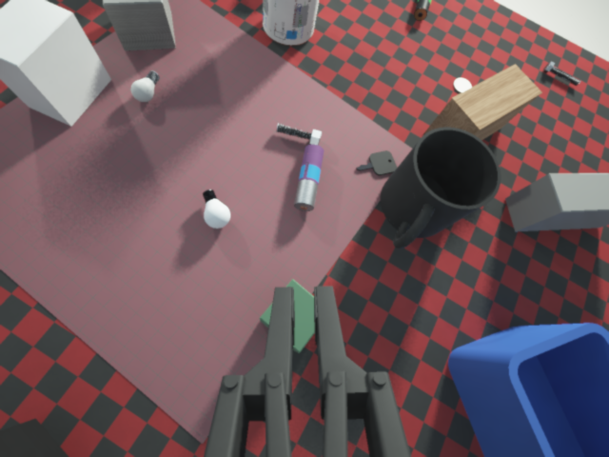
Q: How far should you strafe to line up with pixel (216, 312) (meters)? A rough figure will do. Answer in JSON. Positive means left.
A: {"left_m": 0.08}
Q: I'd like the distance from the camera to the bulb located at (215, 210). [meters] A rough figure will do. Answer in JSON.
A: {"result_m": 0.30}
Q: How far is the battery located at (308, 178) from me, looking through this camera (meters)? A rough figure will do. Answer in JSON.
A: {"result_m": 0.33}
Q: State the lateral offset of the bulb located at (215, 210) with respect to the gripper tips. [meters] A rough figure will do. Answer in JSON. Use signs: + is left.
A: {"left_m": 0.08}
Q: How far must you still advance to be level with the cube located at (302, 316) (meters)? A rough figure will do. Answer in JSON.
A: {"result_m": 0.07}
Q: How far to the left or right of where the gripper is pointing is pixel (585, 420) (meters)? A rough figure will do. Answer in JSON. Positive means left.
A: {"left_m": -0.25}
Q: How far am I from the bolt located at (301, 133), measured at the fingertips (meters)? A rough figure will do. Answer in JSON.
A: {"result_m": 0.24}
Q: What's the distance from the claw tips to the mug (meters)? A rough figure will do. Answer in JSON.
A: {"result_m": 0.26}
